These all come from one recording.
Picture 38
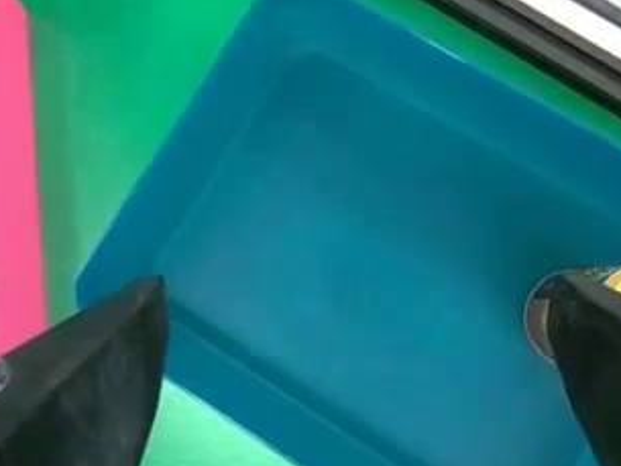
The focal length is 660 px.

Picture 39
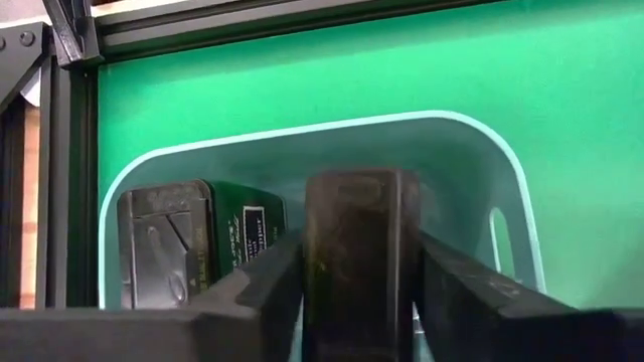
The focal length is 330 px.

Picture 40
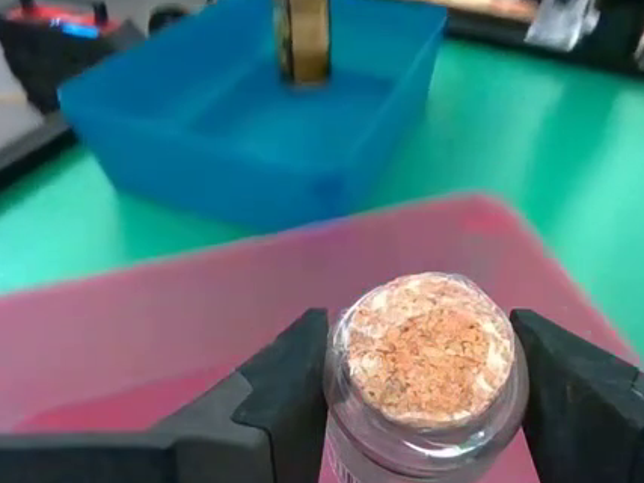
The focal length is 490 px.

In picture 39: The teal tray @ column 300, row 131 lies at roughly 12 cm from the camera.
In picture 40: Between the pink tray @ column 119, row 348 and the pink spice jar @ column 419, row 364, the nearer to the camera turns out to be the pink spice jar.
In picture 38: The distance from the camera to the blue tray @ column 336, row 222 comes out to 35 cm.
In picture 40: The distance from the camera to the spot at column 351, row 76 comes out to 46 cm.
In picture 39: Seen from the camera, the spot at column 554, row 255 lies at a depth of 16 cm.
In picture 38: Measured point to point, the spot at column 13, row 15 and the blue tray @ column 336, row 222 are 21 cm apart.
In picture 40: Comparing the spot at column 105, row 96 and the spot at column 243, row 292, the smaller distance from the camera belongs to the spot at column 243, row 292.
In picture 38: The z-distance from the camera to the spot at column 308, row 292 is 35 cm.
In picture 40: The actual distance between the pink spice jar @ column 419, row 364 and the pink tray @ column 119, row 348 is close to 18 cm.
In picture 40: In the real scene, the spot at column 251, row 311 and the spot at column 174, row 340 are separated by 4 cm, point to point.
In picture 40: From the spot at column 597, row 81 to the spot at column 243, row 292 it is 43 cm.
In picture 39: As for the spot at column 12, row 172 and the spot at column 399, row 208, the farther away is the spot at column 12, row 172.
